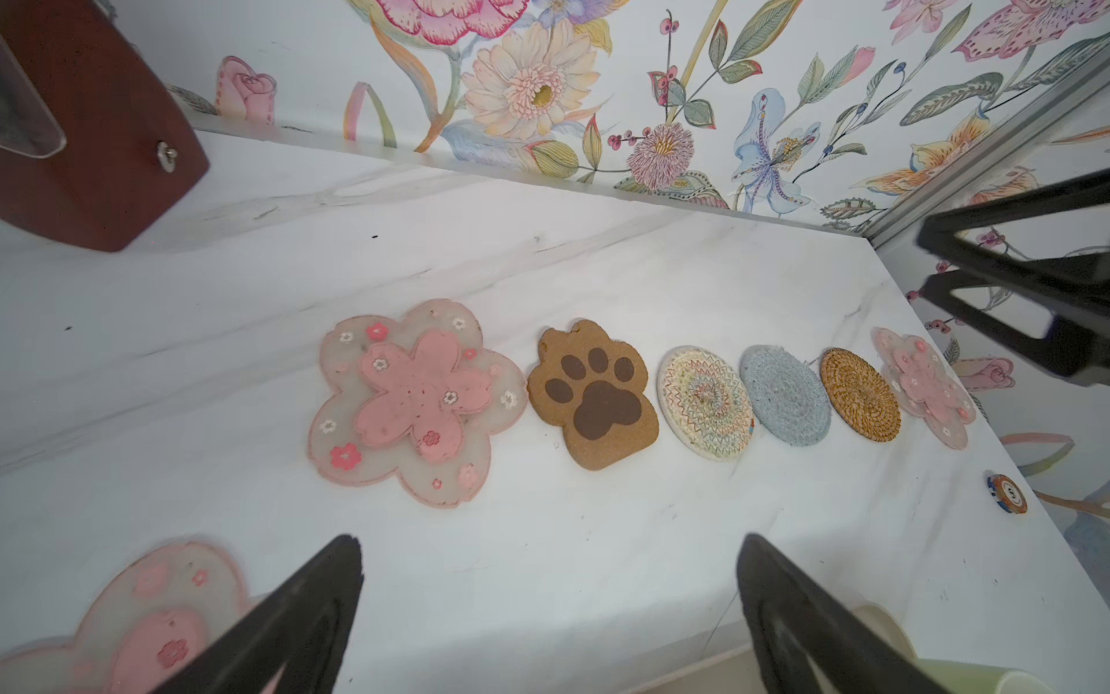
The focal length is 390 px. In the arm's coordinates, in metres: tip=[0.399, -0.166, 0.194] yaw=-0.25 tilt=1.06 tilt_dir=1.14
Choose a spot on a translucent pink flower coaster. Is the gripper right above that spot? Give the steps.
Translucent pink flower coaster: at (175, 598)
Where the gripper would land: (454, 587)
Gap right in the image ~ -0.141 m
Gap up in the image ~ -0.005 m
Image right, in the arm's axes = (cos(yaw), sin(yaw)) = (cos(-0.25), sin(-0.25)) = (0.969, -0.247)
Image up, in the arm's axes = (-sin(yaw), cos(yaw)) = (0.247, 0.969)
Move = gap right * image right + gap up * image up = -0.141 * (0.969, -0.247) + (-0.005) * (0.247, 0.969) = (-0.138, 0.030) m
Target = tip + move = (0.399, -0.166) + (-0.138, 0.030) = (0.261, -0.136) m
Distance to move = sqrt((-0.138)**2 + 0.030**2) = 0.141 m
Lined up (within 0.02 m)? 0.141 >= 0.02, so no
